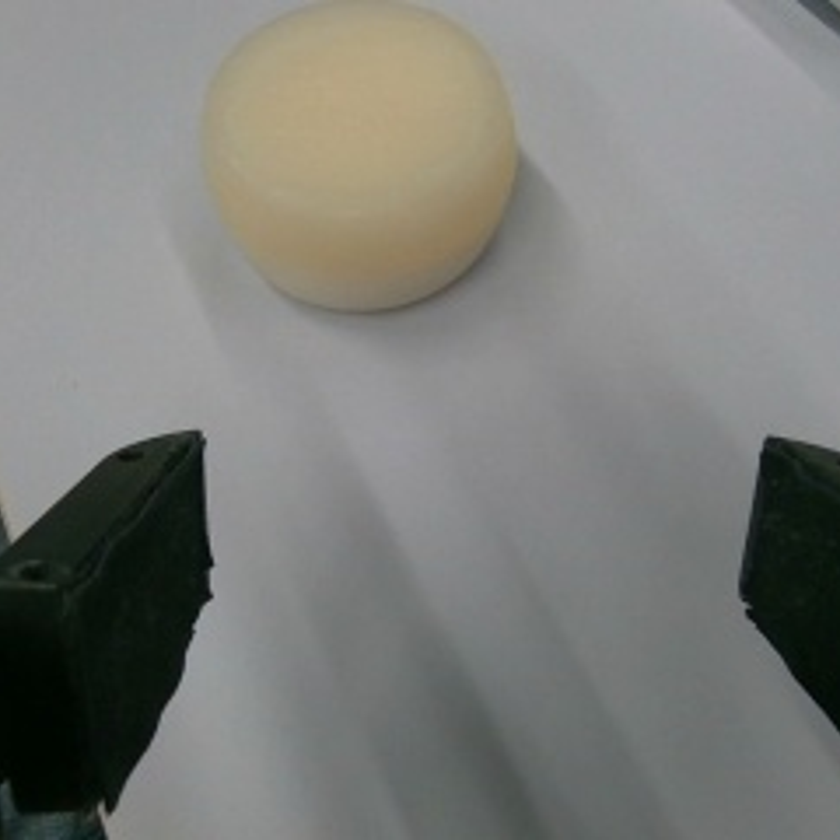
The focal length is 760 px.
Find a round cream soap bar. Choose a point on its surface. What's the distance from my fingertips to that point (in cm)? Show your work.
Where the fingertips would meet: pixel (460, 478), depth ≈ 11.2 cm
Round cream soap bar: pixel (358, 127), depth ≈ 14.5 cm
Forward = object depth - fingertip depth = 14.5 - 11.2 = 3.3 cm
Right of the fingertips ≈ -1.7 cm
Down from the fingertips ≈ -6.5 cm
Distance = √(forward² + right² + down²) = √(3.3² + (-1.7)² + (-6.5)²) = 7.5 cm
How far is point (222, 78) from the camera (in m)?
0.16
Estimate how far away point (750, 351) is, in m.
0.16
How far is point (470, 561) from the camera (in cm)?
14.7
